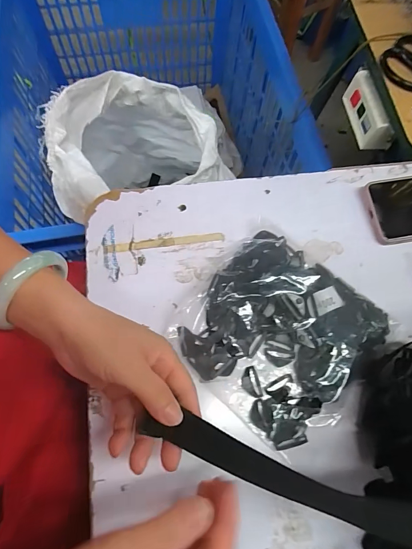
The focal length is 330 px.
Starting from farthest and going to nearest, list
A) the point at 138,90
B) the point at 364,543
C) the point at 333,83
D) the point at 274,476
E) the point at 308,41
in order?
the point at 308,41 → the point at 333,83 → the point at 138,90 → the point at 364,543 → the point at 274,476

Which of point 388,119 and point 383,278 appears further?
point 388,119

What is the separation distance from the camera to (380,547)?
0.901ft

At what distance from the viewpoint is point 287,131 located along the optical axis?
734mm

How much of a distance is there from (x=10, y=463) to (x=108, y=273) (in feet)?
0.615

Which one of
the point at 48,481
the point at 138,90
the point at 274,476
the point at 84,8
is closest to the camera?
the point at 274,476

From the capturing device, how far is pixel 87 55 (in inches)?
40.11

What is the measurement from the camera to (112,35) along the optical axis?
98.9 cm

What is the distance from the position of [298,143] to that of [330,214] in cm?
40.4

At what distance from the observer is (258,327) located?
336 mm

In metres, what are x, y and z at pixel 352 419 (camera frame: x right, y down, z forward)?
(0.140, 0.139, 0.319)

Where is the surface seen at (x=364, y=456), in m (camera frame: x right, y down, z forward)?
(0.147, 0.168, 0.308)

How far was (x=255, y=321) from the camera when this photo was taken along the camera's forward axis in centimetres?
33.6

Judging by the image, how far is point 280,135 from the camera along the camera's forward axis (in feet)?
2.583

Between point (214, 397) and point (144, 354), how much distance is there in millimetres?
105

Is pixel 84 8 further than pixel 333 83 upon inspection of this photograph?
Yes

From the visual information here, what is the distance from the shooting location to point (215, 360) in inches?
12.90

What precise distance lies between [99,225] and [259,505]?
1.042 ft

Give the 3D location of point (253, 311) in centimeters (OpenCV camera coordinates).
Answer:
(4.8, 3.7, 33.5)

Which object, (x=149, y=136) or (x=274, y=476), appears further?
(x=149, y=136)

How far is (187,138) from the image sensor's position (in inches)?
27.20

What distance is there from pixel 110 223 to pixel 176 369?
0.643 ft

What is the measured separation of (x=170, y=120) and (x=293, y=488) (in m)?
0.638
